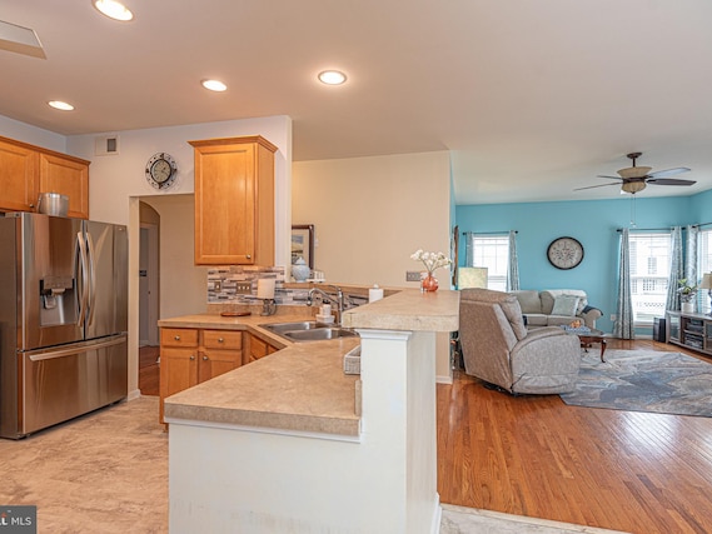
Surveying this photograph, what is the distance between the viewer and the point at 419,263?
180 inches

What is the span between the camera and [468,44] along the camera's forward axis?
2.37 metres

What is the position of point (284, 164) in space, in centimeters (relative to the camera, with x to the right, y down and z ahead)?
(-60, -86, 354)

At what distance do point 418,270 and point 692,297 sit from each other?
17.7ft

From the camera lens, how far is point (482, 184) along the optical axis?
646 centimetres

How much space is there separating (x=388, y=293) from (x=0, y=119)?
11.6 feet

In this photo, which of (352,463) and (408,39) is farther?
(408,39)

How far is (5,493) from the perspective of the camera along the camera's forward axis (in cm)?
224

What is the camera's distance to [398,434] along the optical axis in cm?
111

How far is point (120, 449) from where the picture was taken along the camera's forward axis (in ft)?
9.20

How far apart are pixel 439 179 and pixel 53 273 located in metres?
3.61

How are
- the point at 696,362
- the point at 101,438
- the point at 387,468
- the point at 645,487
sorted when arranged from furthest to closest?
the point at 696,362, the point at 101,438, the point at 645,487, the point at 387,468

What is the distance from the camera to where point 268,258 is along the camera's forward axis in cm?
351

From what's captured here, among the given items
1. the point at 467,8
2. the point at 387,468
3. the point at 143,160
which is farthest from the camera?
the point at 143,160

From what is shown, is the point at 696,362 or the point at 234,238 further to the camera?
the point at 696,362

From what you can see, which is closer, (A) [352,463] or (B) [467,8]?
(A) [352,463]

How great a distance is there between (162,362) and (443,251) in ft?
9.46

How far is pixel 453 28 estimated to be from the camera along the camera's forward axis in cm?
220

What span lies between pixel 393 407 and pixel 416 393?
0.30m

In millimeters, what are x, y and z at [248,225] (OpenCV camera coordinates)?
(-835, -320, 3268)

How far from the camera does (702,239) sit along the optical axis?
7.06 meters

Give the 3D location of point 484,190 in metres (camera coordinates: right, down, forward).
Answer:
(2.11, -1.25, 6.98)

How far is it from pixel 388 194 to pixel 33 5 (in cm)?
337
